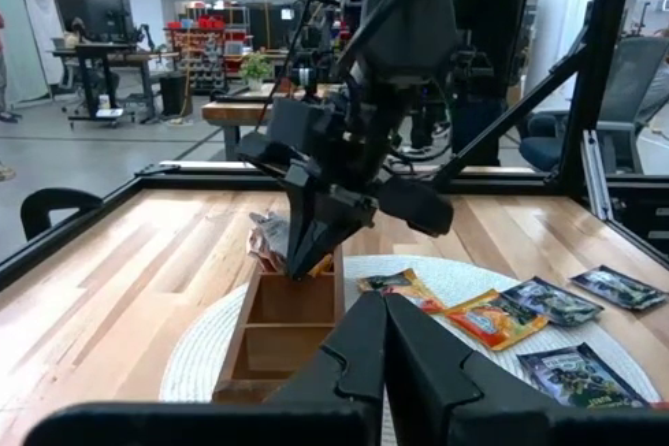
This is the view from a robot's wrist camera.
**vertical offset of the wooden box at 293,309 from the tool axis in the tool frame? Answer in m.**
0.131 down

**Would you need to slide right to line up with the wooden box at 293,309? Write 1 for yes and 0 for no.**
0

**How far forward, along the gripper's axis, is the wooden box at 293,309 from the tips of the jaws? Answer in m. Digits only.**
0.240

